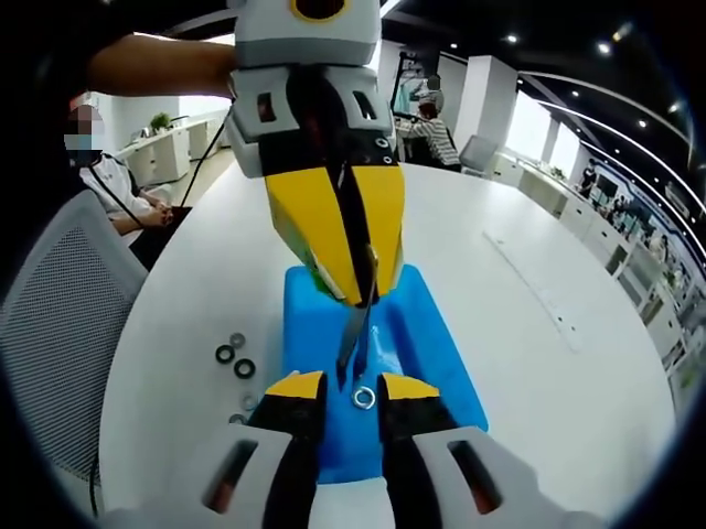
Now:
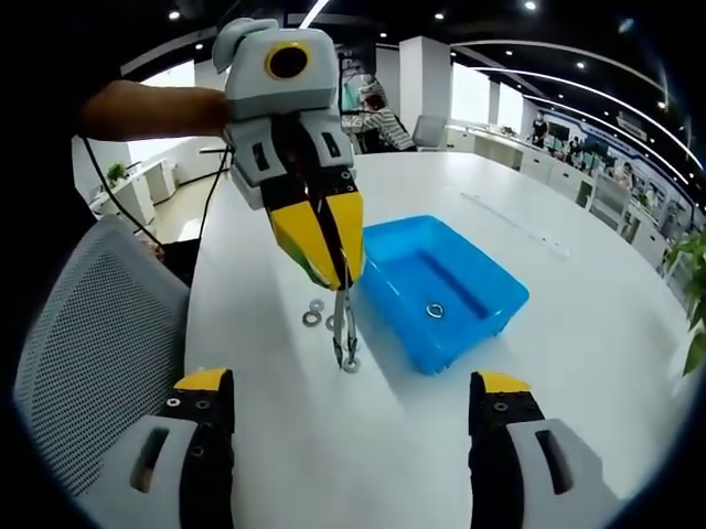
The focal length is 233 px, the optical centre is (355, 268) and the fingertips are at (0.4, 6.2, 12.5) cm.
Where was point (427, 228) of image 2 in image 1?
[407, 285]
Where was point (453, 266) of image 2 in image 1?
[418, 341]
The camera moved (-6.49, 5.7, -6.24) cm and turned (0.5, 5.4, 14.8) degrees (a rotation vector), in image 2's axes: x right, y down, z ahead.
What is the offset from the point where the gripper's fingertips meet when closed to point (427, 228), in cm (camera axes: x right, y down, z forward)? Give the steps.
Same point in image 1: (407, 285)
Lens distortion: small
Without the rotation = (407, 285) rotated by (-0.5, -5.4, -14.8) degrees = (387, 276)
Shift in y = 276 - 228 = 48 px
Pixels from centre = 276 - 268 = 8 px
Depth = (focal length · move down - pixels from centre · move ahead) / shift = (233 · 5.7 - 8 · (-6.24)) / 48 = (1328.1 - (-49.92)) / 48 = 1378.02 / 48 = 28.7 cm
Right of the camera ≈ 9.4 cm
Down from the camera ≈ -5.2 cm
From the fingertips = (right, down, depth) - fingertips = (9.4, -5.2, 28.7) - (0.4, 6.2, 12.5) = (9.0, -11.4, 16.2) cm
Between the fingers? no
